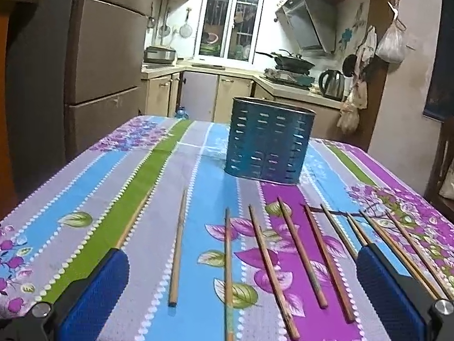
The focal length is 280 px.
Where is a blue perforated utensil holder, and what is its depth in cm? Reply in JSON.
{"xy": [268, 140], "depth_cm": 48.9}
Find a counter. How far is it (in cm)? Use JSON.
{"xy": [192, 331], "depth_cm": 20.3}
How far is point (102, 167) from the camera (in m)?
0.460
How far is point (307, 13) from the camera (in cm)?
208.0
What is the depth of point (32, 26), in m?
0.617
